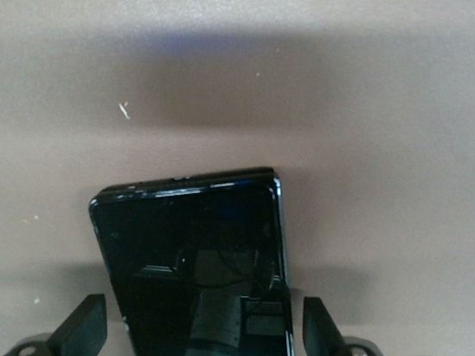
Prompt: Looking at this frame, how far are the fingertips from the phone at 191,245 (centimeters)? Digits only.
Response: 5.3

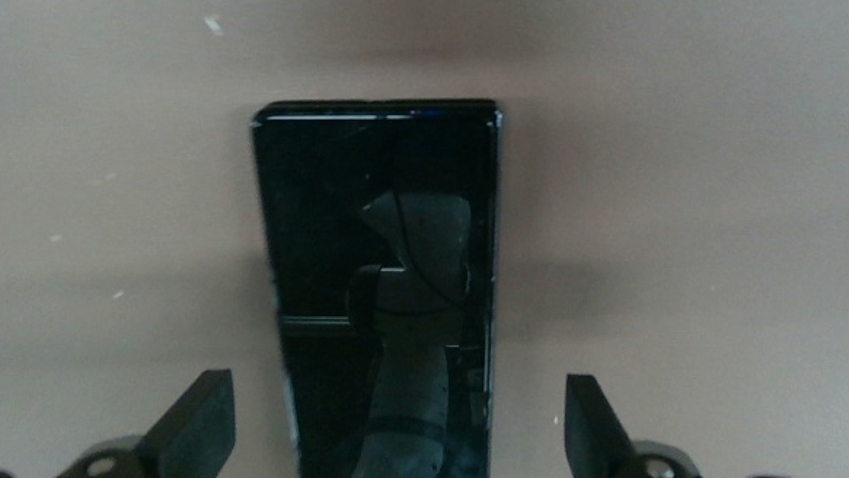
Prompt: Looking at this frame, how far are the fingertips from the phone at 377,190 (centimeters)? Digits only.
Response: 5.8

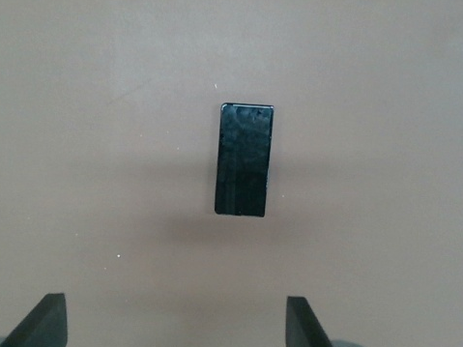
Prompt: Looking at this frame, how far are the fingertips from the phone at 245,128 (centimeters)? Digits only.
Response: 37.3

